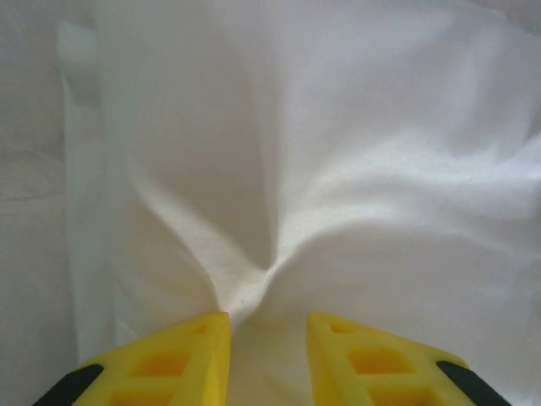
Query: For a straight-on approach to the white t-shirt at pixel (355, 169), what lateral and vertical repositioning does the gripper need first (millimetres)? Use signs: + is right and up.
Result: 36, 25
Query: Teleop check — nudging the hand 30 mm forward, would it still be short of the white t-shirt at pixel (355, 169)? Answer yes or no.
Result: Yes
